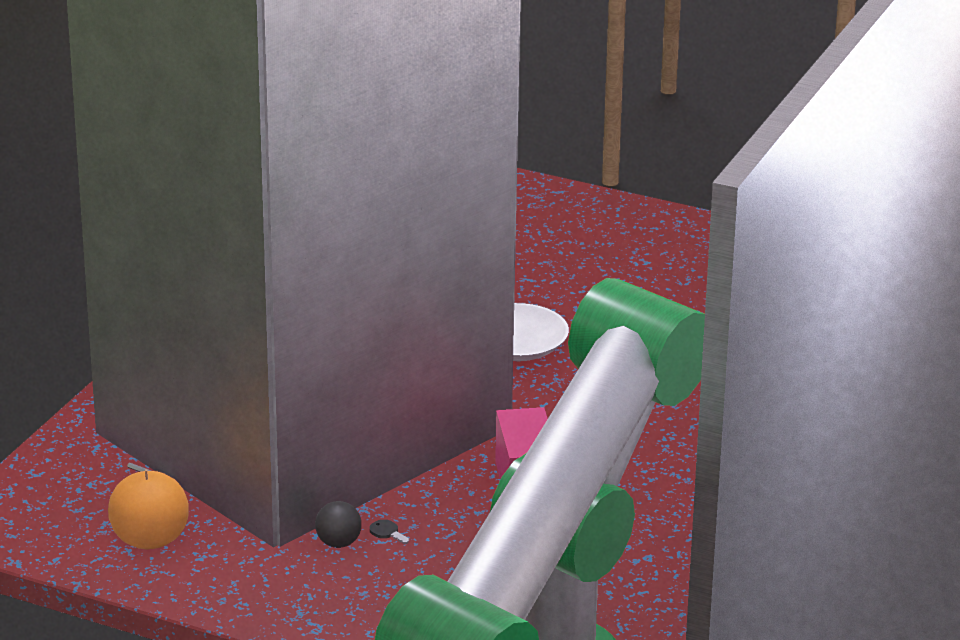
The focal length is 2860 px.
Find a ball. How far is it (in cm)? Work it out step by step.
Location: (338, 524)
Edge pixels: (315, 524), (361, 524)
Apparent span = 361 - 315 = 46 px
Actual span: about 4.3 cm
Distance = focal length * actual span / apparent span = 2860 * 4.3 / 46 = 267.3 cm
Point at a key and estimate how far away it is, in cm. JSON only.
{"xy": [386, 530], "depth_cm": 273.4}
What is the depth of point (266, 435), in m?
2.654
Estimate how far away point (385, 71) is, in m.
2.570
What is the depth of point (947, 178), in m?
2.770
